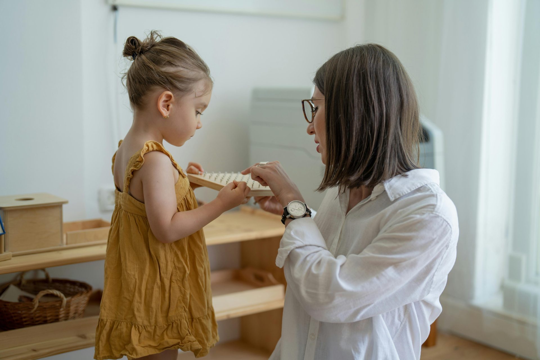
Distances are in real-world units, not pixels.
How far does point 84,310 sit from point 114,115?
739 mm

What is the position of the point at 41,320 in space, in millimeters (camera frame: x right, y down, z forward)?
(-733, 450, 1552)

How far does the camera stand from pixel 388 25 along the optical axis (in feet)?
7.76

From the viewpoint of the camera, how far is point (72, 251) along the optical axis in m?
1.55

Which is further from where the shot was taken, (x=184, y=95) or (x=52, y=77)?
(x=52, y=77)

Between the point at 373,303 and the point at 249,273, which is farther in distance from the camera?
the point at 249,273

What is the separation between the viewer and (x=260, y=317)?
2166 millimetres

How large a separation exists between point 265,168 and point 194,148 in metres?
1.01

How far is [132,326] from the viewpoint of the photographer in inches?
45.5

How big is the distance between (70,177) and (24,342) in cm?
62

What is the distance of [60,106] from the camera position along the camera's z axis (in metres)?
1.76

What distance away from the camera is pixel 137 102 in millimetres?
1170

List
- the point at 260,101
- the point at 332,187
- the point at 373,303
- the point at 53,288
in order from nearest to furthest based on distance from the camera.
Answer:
the point at 373,303, the point at 332,187, the point at 53,288, the point at 260,101

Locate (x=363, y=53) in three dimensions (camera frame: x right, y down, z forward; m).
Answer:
(0.19, -0.26, 0.98)

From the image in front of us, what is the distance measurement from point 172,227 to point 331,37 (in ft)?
5.49

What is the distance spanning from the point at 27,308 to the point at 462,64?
1.92 meters

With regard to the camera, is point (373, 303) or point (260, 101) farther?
point (260, 101)

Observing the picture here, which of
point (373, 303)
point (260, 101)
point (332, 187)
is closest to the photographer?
point (373, 303)

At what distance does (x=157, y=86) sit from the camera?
3.74 feet

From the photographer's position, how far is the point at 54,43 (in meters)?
1.72

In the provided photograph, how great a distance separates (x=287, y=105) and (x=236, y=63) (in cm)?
39

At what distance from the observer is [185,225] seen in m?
1.11

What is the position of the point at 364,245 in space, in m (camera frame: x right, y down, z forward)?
(0.19, 0.13, 0.99)
